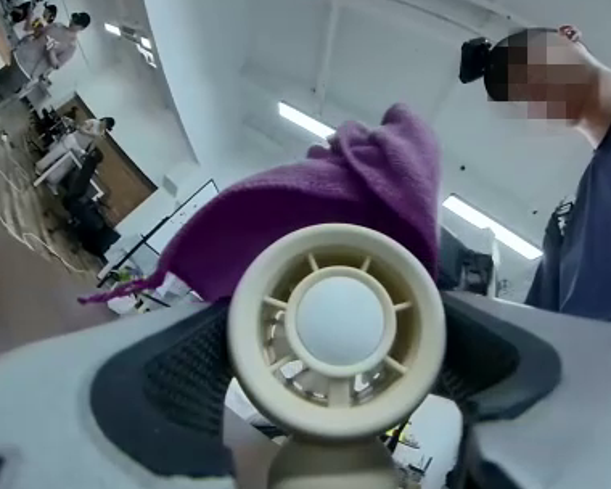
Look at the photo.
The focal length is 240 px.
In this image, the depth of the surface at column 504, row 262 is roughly 286.4 centimeters.
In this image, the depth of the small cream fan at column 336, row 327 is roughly 7.4 centimeters.
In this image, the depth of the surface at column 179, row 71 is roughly 225.9 centimeters.
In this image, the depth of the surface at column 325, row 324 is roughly 7.5 centimeters.
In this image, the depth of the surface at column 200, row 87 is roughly 265.4 centimeters.
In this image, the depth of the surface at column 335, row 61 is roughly 223.9 centimeters.
